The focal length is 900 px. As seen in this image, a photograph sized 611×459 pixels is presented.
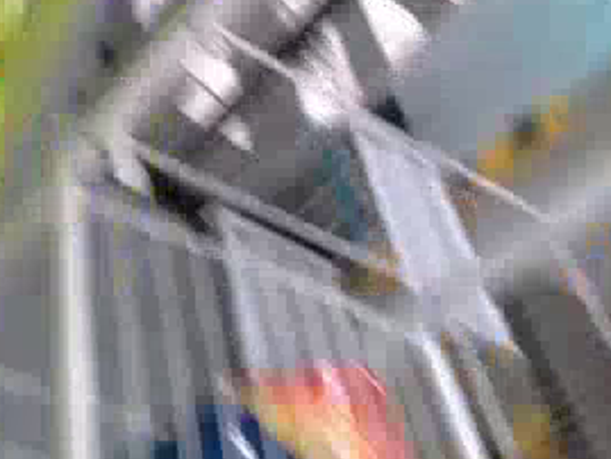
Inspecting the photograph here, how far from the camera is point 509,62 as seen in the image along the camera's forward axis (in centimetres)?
219.9

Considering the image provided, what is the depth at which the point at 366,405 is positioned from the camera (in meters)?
0.491

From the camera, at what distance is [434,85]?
2.379m

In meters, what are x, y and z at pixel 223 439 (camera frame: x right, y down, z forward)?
(-0.042, 0.103, 0.459)

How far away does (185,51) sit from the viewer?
37.1 centimetres

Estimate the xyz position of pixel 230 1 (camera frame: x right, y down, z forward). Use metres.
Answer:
(-0.030, -0.093, 0.358)

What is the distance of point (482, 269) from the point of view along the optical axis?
542 mm

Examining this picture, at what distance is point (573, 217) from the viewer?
52.4 cm

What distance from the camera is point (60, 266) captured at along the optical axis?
0.400 m

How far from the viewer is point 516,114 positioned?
2.151m

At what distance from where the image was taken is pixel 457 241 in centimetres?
199.5

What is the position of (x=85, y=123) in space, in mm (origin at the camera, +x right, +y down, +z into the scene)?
(-101, -48, 400)
